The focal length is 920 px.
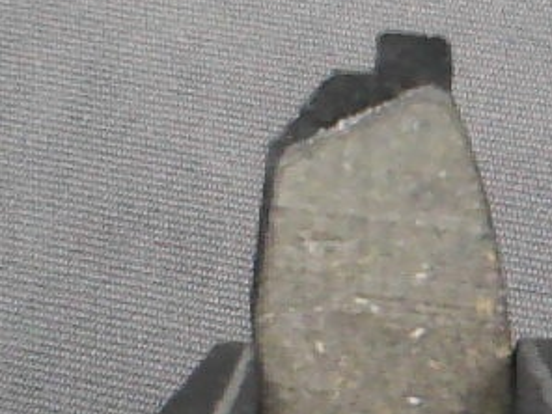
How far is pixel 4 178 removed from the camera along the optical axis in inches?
10.31

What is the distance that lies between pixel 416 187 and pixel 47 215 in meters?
0.16

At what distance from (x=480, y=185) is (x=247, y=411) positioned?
0.04m

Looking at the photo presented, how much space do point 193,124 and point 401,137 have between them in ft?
0.48

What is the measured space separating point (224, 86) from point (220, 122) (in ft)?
0.04

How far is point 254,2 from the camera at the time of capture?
265 mm

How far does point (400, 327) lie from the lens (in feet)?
0.38

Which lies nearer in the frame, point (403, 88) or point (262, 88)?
point (403, 88)

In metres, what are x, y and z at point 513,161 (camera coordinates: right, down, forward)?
(0.064, -0.012, 0.242)

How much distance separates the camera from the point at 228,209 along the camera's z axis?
0.819 feet

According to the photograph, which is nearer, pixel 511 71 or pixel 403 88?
pixel 403 88

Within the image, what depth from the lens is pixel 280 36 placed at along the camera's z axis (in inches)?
10.27

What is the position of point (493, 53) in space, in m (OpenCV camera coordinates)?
(0.060, -0.043, 0.251)

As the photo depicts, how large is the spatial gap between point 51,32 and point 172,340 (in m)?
0.10

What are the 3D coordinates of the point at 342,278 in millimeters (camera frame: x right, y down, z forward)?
(8, 9, 116)

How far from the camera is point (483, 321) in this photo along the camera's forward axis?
0.377 ft

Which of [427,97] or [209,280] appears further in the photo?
[209,280]

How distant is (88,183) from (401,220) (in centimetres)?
15.7

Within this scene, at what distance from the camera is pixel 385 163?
4.57 inches

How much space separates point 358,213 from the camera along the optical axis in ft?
0.38

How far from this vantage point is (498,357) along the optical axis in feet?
0.38
